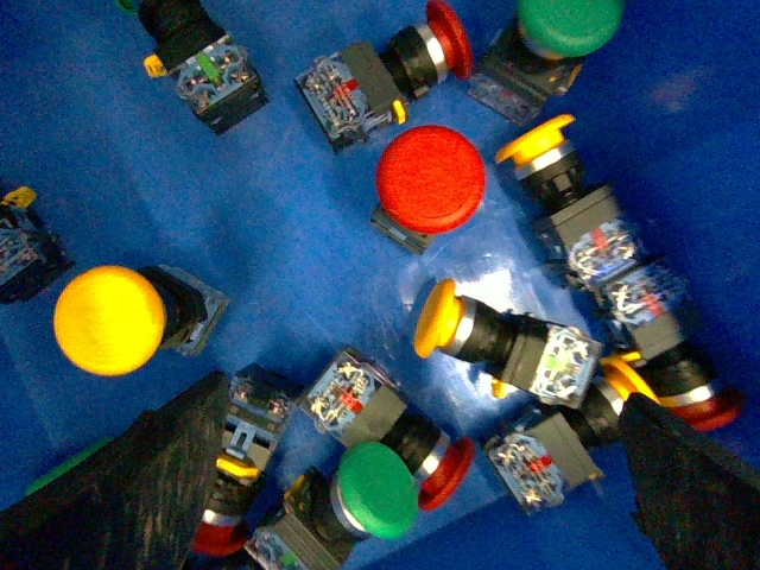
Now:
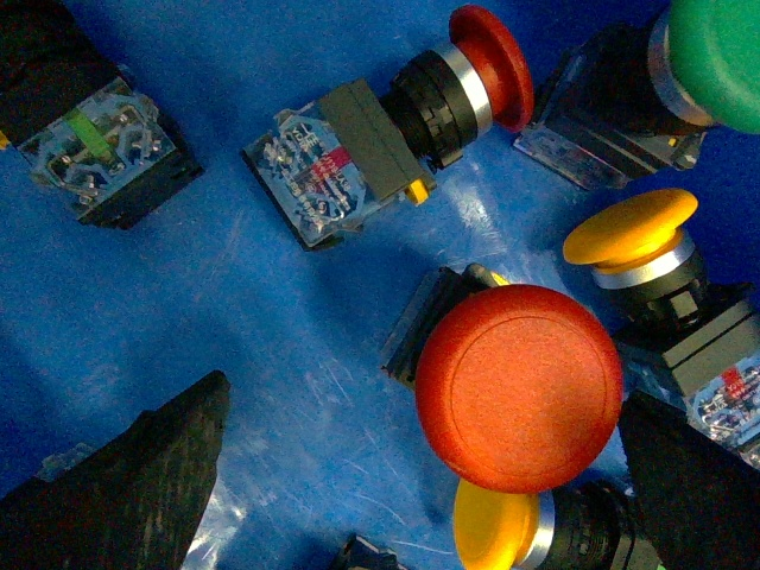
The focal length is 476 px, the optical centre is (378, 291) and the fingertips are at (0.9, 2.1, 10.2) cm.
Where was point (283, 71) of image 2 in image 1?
[324, 40]
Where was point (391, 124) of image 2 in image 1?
[384, 67]
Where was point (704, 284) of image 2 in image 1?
[578, 172]
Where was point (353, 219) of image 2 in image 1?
[357, 122]
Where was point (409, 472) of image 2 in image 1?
[389, 306]
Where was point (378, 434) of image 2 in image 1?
[369, 277]
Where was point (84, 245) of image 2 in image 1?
[193, 143]
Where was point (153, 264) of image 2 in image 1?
[234, 157]
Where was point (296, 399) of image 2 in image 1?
[316, 251]
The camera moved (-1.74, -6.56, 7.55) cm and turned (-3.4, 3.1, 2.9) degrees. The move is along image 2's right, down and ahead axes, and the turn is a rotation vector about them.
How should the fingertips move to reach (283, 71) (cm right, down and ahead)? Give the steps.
Same point in image 1: (324, 40)
Lens distortion: small
Corrected for the turn = (324, 40) rotated by (3.4, -3.1, -2.9) degrees = (281, 4)
Parallax in y = 4 - 71 = -67 px
Pixels from centre = 4 - 291 = -287 px
Depth = (focal length * move down - pixels from centre * move ahead) / parallax = (476 * (-6.56) - (-287) * 7.55) / (-67) = (-3122.56 - (-2166.85)) / (-67) = -955.71 / (-67) = 14.3 cm
Right of the camera = (x - centre x) * depth / focal length = (283 - 378) * 14.3 / 476 = -2.9 cm
Down from the camera = (y - centre y) * depth / focal length = (71 - 291) * 14.3 / 476 = -6.6 cm
From the fingertips = (right, down, depth) - fingertips = (-2.9, -6.6, 14.3) - (0.9, 2.1, 10.2) = (-3.8, -8.7, 4.1) cm
Would closing now pinch that exact spot? no
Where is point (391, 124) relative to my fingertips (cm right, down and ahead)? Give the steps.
Same point in image 1: (384, 67)
Lens distortion: small
Corrected for the turn = (384, 67) rotated by (3.4, -3.1, -2.9) degrees = (346, 32)
Parallax in y = 32 - 124 = -92 px
Pixels from centre = 32 - 291 = -259 px
Depth = (focal length * move down - pixels from centre * move ahead) / parallax = (476 * (-6.56) - (-259) * 7.55) / (-92) = (-3122.56 - (-1955.45)) / (-92) = -1167.11 / (-92) = 12.7 cm
Right of the camera = (x - centre x) * depth / focal length = (391 - 378) * 12.7 / 476 = 0.3 cm
Down from the camera = (y - centre y) * depth / focal length = (124 - 291) * 12.7 / 476 = -4.5 cm
From the fingertips = (right, down, depth) - fingertips = (0.3, -4.5, 12.7) - (0.9, 2.1, 10.2) = (-0.6, -6.6, 2.5) cm
Would closing now pinch that exact spot? no
